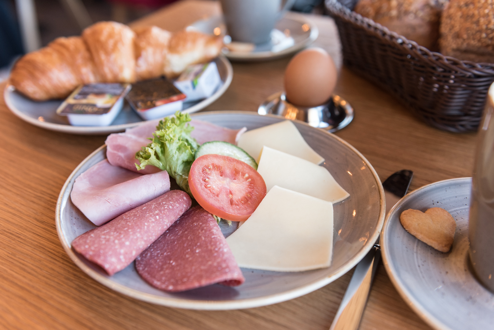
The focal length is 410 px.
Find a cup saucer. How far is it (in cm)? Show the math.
Pixel: (273, 49)
Edges: (187, 28), (316, 37)
Size in pixels = √((316 - 187)² + (37 - 28)²) = 129 px
True size ≈ 18.4 cm
Distance = focal length × true size / size in pixels = 410 × 18.4 / 129 = 58.5 cm
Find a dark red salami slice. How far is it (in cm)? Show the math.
Pixel: (131, 231)
Edges: (87, 258), (190, 197)
Size in pixels = √((190 - 87)² + (258 - 197)²) = 120 px
True size ≈ 7.6 cm
Distance = focal length × true size / size in pixels = 410 × 7.6 / 120 = 26.0 cm
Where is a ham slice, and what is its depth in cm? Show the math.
Pixel: (145, 130)
Edges: (106, 150), (245, 127)
Size in pixels = √((245 - 106)² + (150 - 127)²) = 141 px
True size ≈ 11.7 cm
Distance = focal length × true size / size in pixels = 410 × 11.7 / 141 = 34.0 cm
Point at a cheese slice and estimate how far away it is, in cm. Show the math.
Pixel: (285, 234)
Edges: (230, 248), (332, 221)
Size in pixels = √((332 - 230)² + (248 - 221)²) = 106 px
True size ≈ 6.9 cm
Distance = focal length × true size / size in pixels = 410 × 6.9 / 106 = 26.7 cm
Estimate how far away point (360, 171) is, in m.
0.312
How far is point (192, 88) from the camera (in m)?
0.436
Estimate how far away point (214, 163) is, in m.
0.307
